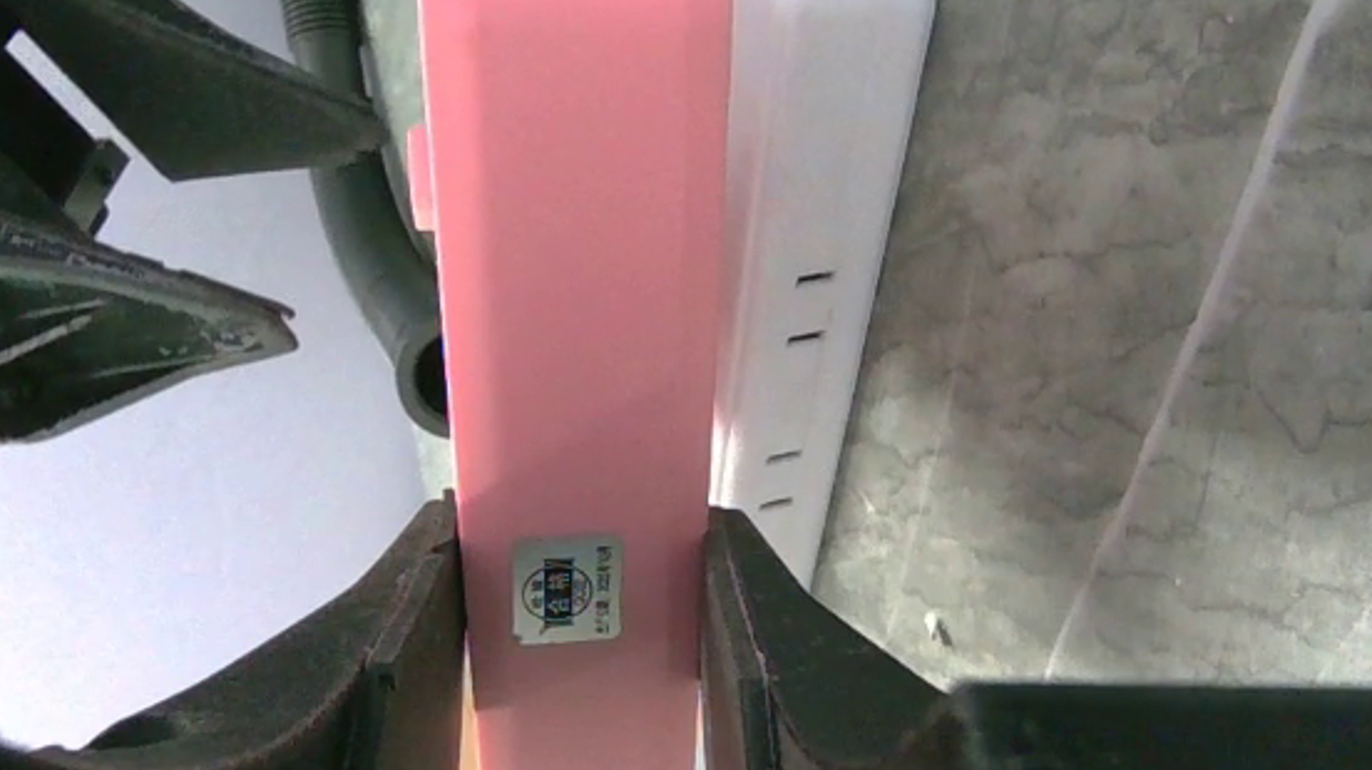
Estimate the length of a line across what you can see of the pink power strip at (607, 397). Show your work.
Real size ≈ 2.9 cm
Opposite edges: (451, 397), (712, 397)
Size in pixels = 712 - 451 = 261 px
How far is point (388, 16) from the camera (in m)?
0.60
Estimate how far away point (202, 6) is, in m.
0.71
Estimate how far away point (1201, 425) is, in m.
0.14
